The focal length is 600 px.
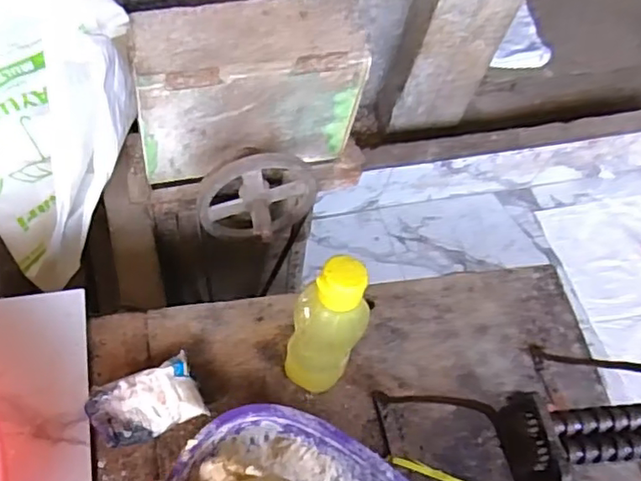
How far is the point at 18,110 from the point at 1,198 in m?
0.190

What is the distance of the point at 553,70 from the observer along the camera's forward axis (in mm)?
2461

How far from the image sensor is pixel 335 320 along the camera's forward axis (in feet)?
1.857

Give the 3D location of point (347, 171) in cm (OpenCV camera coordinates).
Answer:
(3.6, -11.5, 114.0)

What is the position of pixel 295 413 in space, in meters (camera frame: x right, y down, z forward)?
(-0.028, 0.182, 0.612)

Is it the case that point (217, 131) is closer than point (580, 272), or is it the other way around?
point (217, 131)

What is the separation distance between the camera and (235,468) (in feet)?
1.789

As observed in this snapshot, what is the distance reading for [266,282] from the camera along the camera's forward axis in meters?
1.277

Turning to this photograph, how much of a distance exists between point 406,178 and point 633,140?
682 millimetres

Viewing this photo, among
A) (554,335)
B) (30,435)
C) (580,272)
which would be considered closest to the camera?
(30,435)

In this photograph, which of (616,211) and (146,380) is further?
(616,211)

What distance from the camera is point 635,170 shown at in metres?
2.113

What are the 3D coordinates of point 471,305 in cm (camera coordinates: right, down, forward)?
(18.3, 8.9, 80.4)

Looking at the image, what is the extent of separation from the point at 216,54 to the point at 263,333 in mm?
425

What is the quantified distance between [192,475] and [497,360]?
1.336ft

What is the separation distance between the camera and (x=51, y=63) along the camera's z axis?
1018 millimetres

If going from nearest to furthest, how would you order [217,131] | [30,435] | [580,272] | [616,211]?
[30,435]
[217,131]
[580,272]
[616,211]

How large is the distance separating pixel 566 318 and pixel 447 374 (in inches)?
6.97

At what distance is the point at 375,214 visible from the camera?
1.945 m

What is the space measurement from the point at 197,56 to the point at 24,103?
18.61 inches

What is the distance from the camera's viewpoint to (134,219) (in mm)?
1042

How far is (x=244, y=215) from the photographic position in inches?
42.48

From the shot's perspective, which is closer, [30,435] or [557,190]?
[30,435]
